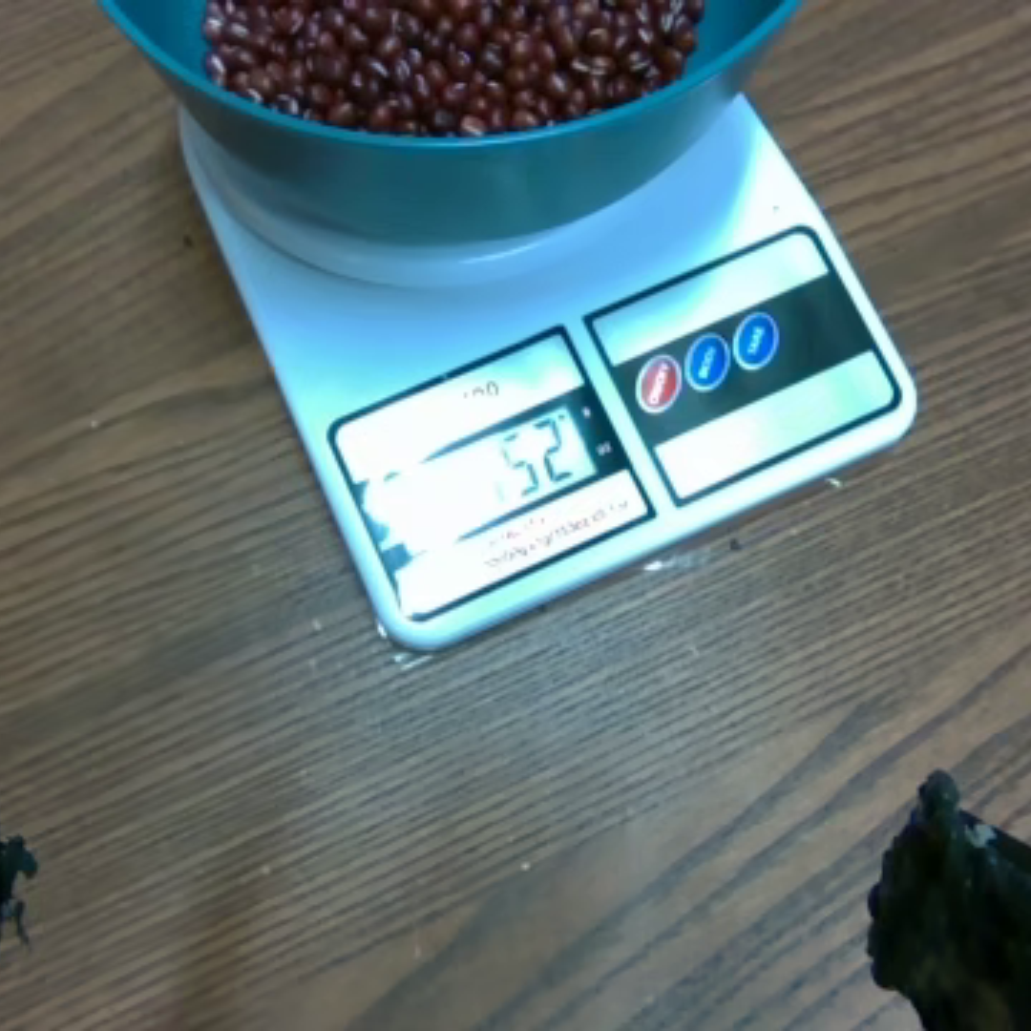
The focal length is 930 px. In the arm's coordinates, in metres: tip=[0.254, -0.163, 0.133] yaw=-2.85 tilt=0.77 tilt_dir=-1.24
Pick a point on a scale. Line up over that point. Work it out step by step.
Scale: pixel (568, 388)
Spot straight below the gripper: (472, 833)
Gap right in the image ≈ 0.024 m
Gap up in the image ≈ 0.109 m
Image right, in the arm's axes = (cos(yaw), sin(yaw)) = (cos(-2.85), sin(-2.85)) = (-0.958, -0.287)
Image up, in the arm's axes = (-sin(yaw), cos(yaw)) = (0.287, -0.958)
Move = gap right × image right + gap up × image up = 0.024 × (-0.958, -0.287) + 0.109 × (0.287, -0.958) = (0.008, -0.111) m
Goal = tip + move = (0.254, -0.163) + (0.008, -0.111) = (0.262, -0.274) m
Distance to move = √(0.008² + (-0.111)²) = 0.111 m
Lined up to begin with (within 0.02 m)? 0.111 ≥ 0.02, so no
